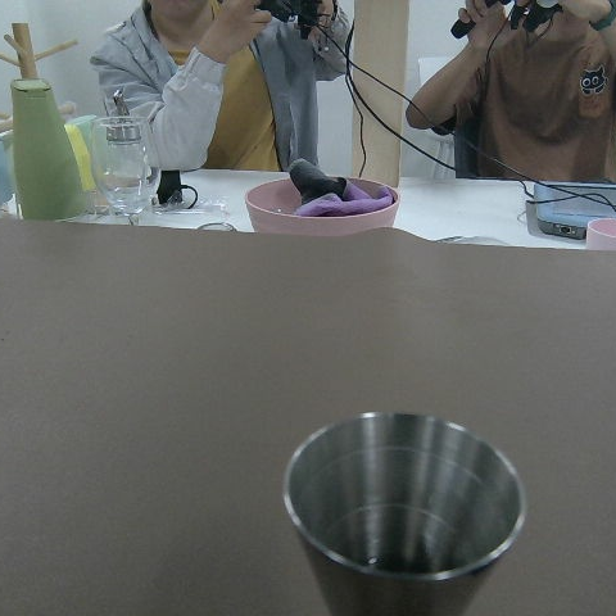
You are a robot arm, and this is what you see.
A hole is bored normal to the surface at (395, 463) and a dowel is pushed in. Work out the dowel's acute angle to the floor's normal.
72 deg
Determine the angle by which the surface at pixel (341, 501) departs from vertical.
9 deg
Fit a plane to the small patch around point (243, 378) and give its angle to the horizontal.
0 deg
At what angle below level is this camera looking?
26 deg
